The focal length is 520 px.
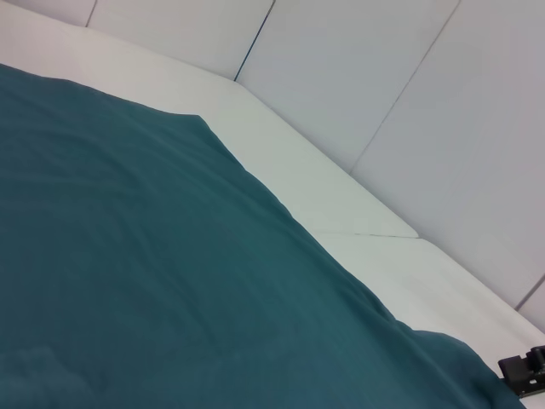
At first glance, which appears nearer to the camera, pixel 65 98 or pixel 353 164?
pixel 65 98

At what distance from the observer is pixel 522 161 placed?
2.644 ft

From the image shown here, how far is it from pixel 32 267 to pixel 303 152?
0.683m

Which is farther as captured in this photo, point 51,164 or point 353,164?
point 353,164

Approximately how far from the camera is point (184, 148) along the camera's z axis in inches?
25.72

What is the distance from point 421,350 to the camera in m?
0.484

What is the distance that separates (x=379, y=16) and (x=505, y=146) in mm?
336

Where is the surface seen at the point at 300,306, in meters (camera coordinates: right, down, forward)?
(0.030, 0.088, 0.465)

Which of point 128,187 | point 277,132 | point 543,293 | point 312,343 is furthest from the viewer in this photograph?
point 277,132

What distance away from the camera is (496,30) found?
831mm

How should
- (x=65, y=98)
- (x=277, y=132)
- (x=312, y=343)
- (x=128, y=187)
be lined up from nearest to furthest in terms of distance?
(x=312, y=343)
(x=128, y=187)
(x=65, y=98)
(x=277, y=132)

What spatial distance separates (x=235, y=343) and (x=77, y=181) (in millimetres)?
205

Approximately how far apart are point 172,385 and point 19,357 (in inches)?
3.41

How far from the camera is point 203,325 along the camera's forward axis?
0.372m

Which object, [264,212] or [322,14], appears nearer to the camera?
[264,212]

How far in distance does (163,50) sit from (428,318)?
2.367ft

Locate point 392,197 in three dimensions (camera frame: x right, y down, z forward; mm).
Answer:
(228, -19, 946)

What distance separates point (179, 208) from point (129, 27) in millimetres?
574

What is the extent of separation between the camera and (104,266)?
373 millimetres

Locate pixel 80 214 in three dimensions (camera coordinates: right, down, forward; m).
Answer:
(-0.148, 0.005, 0.415)

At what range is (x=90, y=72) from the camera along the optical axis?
0.724 metres

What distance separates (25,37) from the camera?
706 millimetres

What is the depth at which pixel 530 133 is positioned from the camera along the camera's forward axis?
0.799 meters
